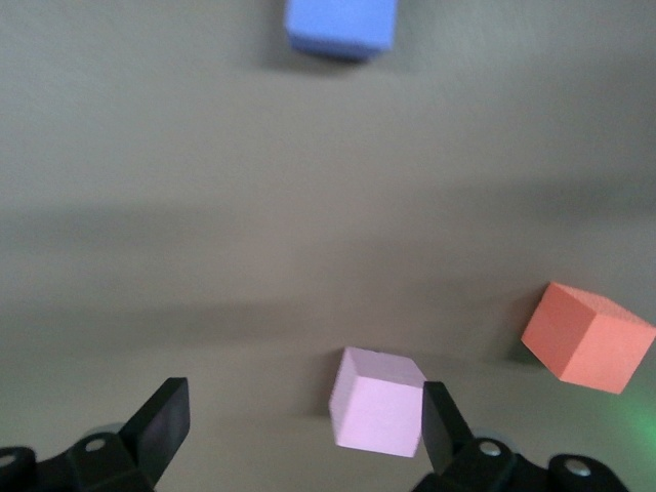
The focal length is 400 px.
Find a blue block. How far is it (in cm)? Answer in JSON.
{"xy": [354, 30], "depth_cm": 21.9}
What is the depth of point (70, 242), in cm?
30.0
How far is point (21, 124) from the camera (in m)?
0.27
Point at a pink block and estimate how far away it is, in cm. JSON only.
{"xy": [379, 386], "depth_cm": 28.9}
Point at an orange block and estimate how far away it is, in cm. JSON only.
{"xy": [588, 340], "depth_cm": 29.8}
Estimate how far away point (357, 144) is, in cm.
29.5
